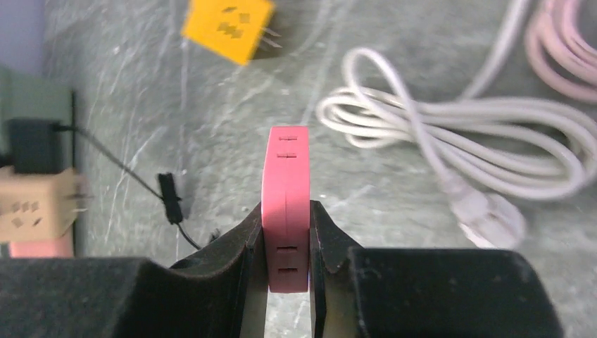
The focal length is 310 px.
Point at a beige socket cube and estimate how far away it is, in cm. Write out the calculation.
Pixel: (38, 196)
Edges: (39, 174), (39, 240)
Apparent size = 240 - 174 = 66 px
Physical size ≈ 5.8 cm
Depth = focal length * physical size / apparent size = 310 * 5.8 / 66 = 27.2 cm
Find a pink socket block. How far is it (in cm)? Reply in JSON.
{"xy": [284, 183], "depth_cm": 11.1}
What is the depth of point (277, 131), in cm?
13.3
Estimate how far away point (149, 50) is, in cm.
43.0
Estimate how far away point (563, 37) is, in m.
0.173
